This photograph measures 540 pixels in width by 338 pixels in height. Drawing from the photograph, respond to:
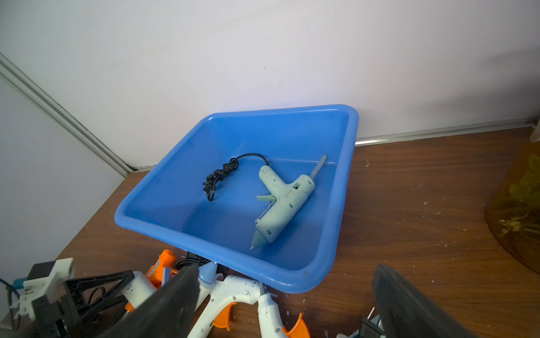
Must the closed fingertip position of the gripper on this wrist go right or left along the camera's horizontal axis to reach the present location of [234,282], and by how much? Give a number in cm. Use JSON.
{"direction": "left", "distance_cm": 7.5}

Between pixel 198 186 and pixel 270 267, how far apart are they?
1.165ft

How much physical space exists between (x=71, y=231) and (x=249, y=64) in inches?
29.01

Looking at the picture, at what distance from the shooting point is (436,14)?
283 mm

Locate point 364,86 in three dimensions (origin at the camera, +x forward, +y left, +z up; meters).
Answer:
(0.371, -0.170, 0.153)

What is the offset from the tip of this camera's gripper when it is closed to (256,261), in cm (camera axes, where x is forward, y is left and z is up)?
(11.1, 2.9, -4.2)

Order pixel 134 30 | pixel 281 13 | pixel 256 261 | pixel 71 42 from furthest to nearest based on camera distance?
pixel 71 42
pixel 134 30
pixel 281 13
pixel 256 261

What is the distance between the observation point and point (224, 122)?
18.41 inches

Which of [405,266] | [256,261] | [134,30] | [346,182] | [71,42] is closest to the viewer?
[256,261]

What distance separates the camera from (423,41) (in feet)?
1.012

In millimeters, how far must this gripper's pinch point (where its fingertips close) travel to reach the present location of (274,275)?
108

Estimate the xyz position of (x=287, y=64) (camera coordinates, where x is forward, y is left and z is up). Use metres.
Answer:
(0.370, -0.018, 0.192)

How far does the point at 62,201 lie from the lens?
58.1 centimetres

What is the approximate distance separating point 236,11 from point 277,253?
15.76 inches

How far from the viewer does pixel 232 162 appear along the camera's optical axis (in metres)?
0.494

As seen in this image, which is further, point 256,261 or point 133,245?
point 133,245

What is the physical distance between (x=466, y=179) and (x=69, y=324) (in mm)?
633

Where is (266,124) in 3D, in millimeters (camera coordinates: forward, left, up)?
(429, 26, 96)

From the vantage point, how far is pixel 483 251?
259 mm

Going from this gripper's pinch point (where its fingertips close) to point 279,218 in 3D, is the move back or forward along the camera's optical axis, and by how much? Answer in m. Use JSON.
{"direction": "forward", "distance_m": 0.248}

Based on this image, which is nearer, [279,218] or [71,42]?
[279,218]

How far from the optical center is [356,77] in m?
0.364

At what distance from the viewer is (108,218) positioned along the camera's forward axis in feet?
1.969

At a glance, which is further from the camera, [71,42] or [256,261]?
[71,42]

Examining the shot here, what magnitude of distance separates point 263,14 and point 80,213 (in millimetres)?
788

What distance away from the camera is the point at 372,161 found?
415mm

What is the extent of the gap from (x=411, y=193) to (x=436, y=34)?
24.4 cm
